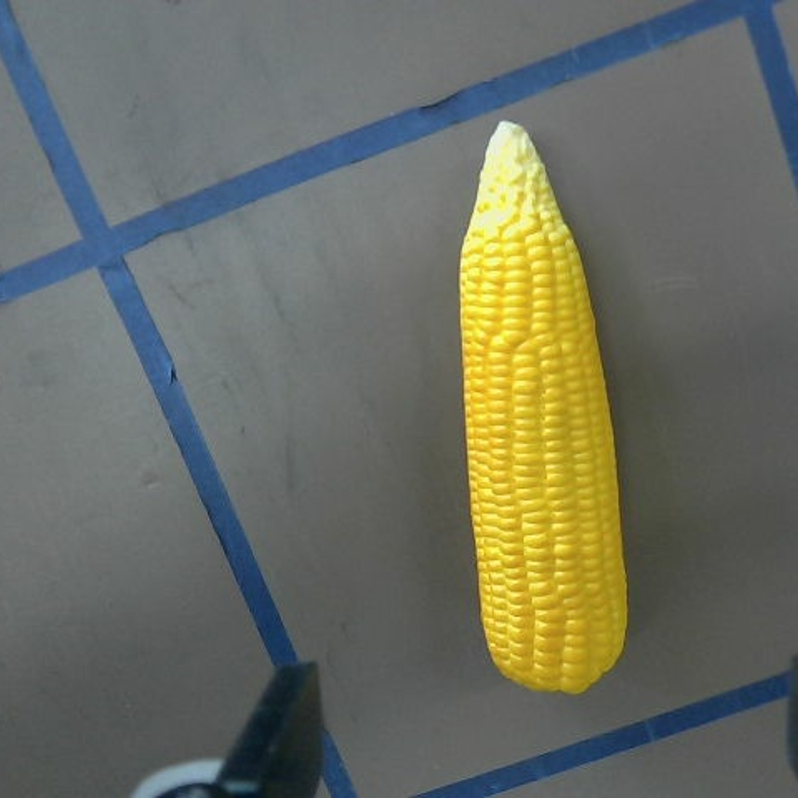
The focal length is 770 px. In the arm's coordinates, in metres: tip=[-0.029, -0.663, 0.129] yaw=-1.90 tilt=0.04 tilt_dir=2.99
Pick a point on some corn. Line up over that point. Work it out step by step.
Corn: pixel (544, 507)
Where the gripper would land: (527, 553)
Gap right in the picture ~ 0.005 m
Gap up in the picture ~ 0.014 m
Picture right, in the arm's axes = (cos(yaw), sin(yaw)) = (cos(-1.90), sin(-1.90)) = (-0.323, -0.946)
Picture up, in the arm's axes = (-sin(yaw), cos(yaw)) = (0.946, -0.323)
Move = gap right * picture right + gap up * picture up = 0.005 * (-0.323, -0.946) + 0.014 * (0.946, -0.323) = (0.012, -0.009) m
Goal = tip + move = (-0.029, -0.663) + (0.012, -0.009) = (-0.017, -0.672) m
Distance to move = sqrt(0.012**2 + (-0.009)**2) = 0.015 m
Lined up before moving (within 0.02 m)? 0.015 < 0.02, so yes
